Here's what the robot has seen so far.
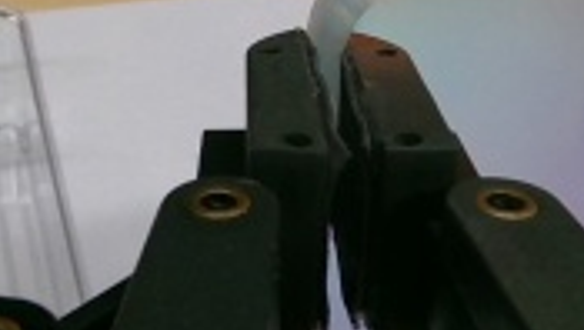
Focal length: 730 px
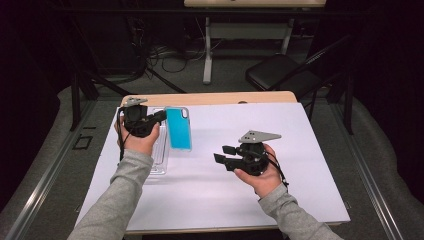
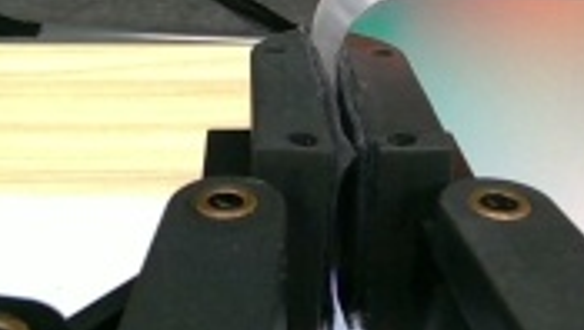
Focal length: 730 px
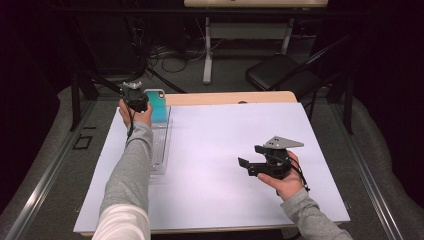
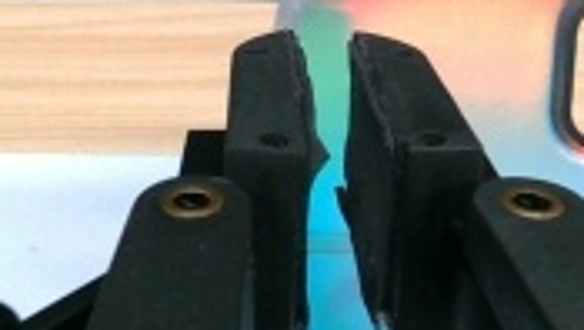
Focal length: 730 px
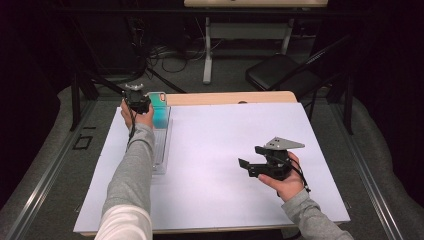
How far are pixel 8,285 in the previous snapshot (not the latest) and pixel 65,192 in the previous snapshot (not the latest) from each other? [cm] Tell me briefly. I get 3.4 cm.
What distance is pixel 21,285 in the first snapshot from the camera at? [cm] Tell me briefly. I'd say 29.3 cm.
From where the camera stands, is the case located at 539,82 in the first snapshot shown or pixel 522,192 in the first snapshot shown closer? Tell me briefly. Pixel 522,192 in the first snapshot shown is nearer.
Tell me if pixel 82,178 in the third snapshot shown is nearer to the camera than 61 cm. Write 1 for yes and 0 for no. 1
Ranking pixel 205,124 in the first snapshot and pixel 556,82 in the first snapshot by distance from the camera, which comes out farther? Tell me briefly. I'd go with pixel 205,124 in the first snapshot.
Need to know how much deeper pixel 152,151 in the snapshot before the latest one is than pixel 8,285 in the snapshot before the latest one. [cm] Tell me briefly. Close to 5.0 cm.
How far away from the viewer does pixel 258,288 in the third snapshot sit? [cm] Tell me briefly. It's 6.4 cm away.
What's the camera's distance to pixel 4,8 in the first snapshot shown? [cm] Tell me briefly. 38.5 cm.
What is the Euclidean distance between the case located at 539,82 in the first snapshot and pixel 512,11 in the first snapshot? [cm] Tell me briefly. approx 2.1 cm
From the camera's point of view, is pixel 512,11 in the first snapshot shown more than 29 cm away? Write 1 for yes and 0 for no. 0
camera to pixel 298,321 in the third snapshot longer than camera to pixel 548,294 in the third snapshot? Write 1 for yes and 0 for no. 1
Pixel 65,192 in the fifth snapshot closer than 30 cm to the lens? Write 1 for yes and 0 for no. 1
